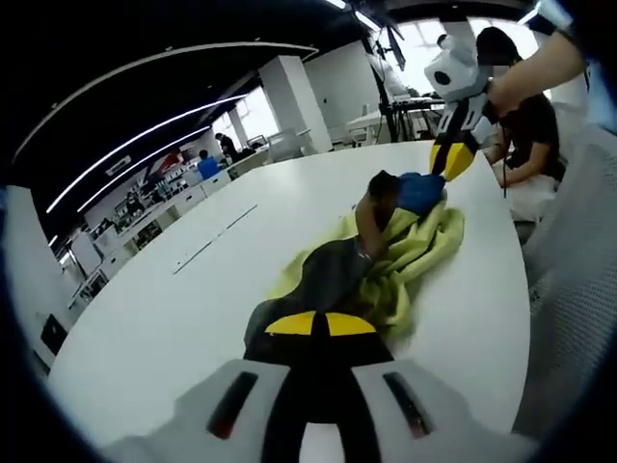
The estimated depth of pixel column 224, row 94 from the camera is 4.3 meters.
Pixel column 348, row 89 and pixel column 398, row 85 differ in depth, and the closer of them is pixel column 398, row 85.
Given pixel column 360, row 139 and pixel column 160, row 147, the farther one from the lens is pixel column 160, row 147.
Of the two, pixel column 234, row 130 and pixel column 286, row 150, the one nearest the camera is pixel column 286, row 150.
